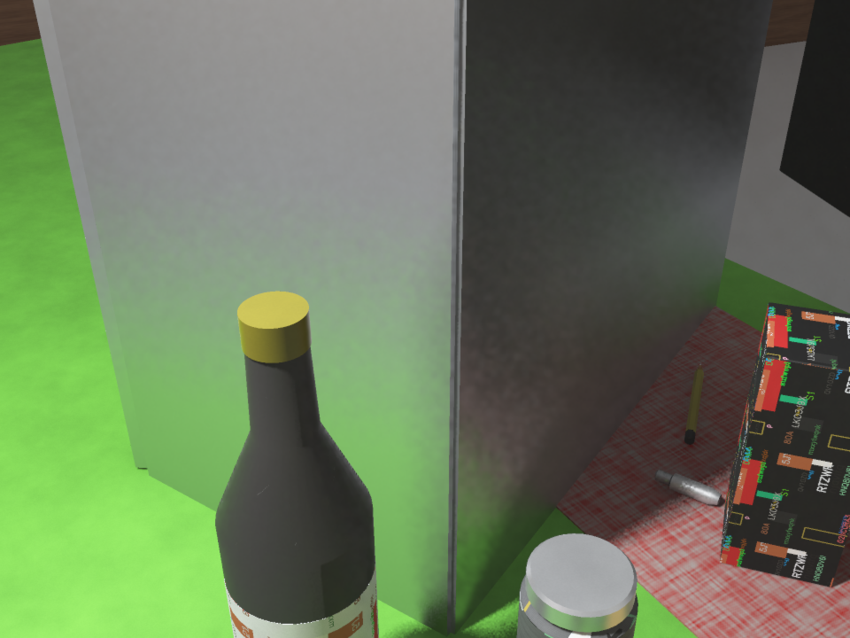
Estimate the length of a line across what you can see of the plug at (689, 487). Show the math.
True size ≈ 5.1 cm
Endpoints: (655, 474), (720, 500)
Apparent size = √((720 - 655)² + (500 - 474)²) = 70 px
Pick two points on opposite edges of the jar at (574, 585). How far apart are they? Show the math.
True size ≈ 5.8 cm
Endpoints: (521, 585), (636, 585)
Apparent size = 636 - 521 = 115 px
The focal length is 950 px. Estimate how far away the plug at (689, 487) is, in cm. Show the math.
Distance = focal length · true size / apparent size = 950 · 5.1 / 70 = 69.2 cm
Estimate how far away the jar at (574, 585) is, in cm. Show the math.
Distance = focal length · true size / apparent size = 950 · 5.8 / 115 = 47.9 cm
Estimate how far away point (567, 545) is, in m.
0.51
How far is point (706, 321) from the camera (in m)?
0.95
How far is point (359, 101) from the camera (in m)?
0.46
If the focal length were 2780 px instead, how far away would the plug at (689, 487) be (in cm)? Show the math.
Distance = focal length · true size / apparent size = 2780 · 5.1 / 70 = 202.5 cm
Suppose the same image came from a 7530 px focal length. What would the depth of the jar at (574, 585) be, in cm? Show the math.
Distance = focal length · true size / apparent size = 7530 · 5.8 / 115 = 379.8 cm
